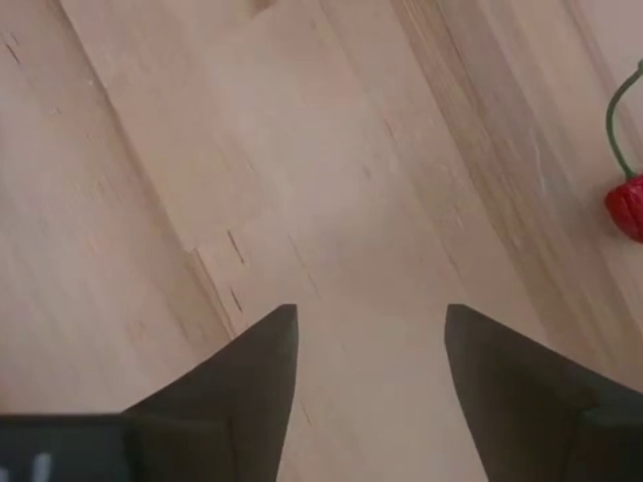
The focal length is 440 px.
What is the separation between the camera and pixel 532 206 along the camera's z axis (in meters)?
0.147

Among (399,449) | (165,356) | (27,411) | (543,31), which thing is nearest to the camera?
(543,31)

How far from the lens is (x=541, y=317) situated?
0.491ft

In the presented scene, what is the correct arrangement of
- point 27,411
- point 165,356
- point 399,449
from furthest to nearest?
point 27,411
point 165,356
point 399,449

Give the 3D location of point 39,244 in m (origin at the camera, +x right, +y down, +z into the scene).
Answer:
(-0.127, 0.002, 0.197)

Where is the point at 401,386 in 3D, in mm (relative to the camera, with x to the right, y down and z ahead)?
(31, 56, 164)

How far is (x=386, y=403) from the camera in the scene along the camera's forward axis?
16.7cm

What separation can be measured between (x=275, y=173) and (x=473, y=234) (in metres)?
0.077

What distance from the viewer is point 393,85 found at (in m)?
0.154

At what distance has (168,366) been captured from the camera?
188 mm

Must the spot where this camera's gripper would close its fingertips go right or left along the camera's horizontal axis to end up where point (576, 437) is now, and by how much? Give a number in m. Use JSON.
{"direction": "right", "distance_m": 0.020}

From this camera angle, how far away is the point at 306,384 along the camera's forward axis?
174 millimetres

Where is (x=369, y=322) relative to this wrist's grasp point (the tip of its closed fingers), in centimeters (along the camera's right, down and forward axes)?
(0.4, 1.2, 5.6)

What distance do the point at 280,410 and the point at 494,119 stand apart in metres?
0.119

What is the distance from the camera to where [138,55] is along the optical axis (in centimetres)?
17.6

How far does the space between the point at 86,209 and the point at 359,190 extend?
0.119 m

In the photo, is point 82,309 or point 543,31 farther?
point 82,309

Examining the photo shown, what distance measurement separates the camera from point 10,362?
20.9 centimetres

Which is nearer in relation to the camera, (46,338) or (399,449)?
(399,449)

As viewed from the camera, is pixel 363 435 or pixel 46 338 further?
pixel 46 338

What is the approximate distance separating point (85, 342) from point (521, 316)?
185mm

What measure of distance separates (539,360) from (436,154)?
95 mm

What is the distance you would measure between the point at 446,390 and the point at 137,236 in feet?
0.460

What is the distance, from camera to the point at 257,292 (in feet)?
0.572

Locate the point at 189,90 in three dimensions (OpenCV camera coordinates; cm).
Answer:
(-5.2, -6.0, 17.3)

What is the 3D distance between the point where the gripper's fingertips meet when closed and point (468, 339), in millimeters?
25

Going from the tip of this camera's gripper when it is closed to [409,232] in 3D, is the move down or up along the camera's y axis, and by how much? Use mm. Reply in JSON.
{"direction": "up", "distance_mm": 23}
